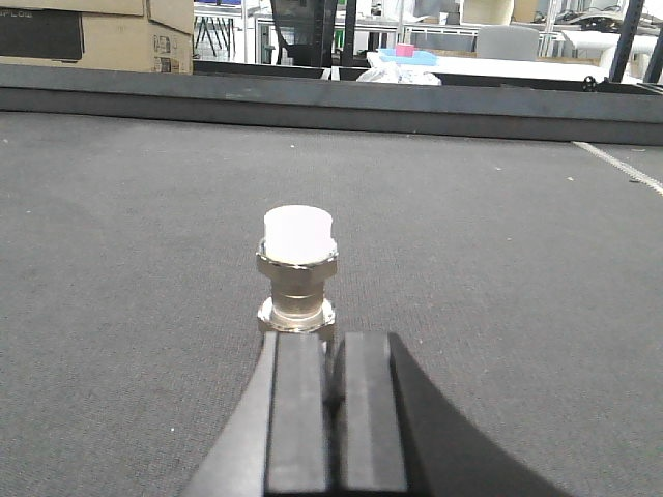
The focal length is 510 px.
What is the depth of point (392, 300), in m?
0.395
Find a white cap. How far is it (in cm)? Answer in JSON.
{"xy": [297, 230], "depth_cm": 27.1}
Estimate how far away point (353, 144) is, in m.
0.806
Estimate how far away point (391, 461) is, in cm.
7.5
